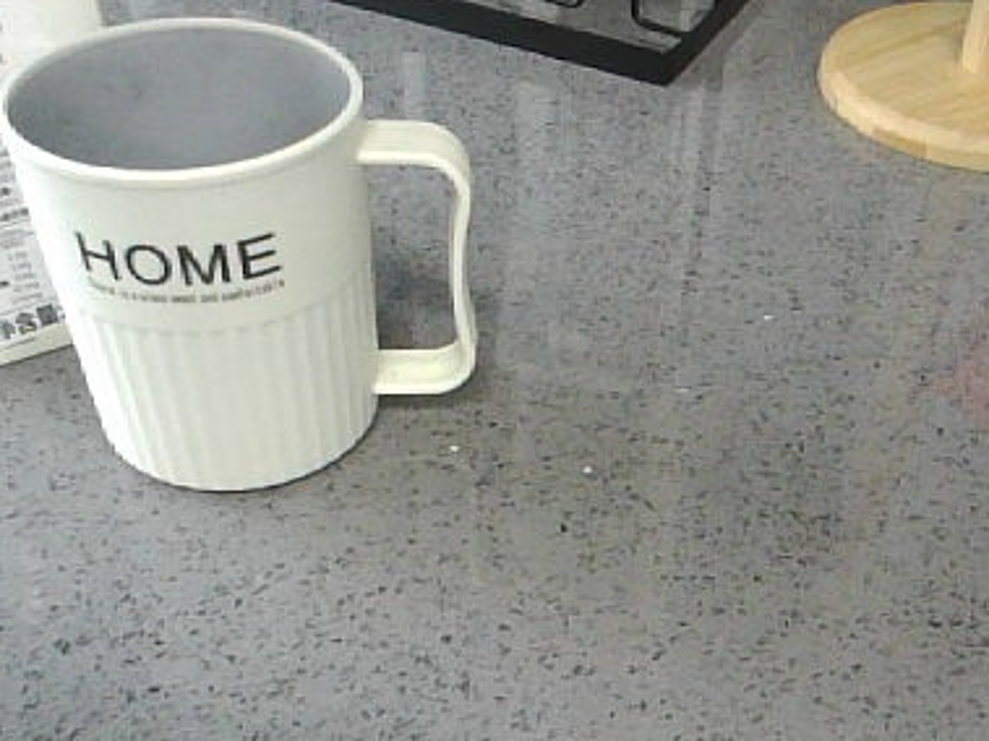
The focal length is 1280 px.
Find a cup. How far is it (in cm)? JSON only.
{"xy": [243, 123], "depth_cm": 34.9}
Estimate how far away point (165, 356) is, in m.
0.315
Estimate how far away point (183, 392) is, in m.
0.322
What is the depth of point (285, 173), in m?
0.292
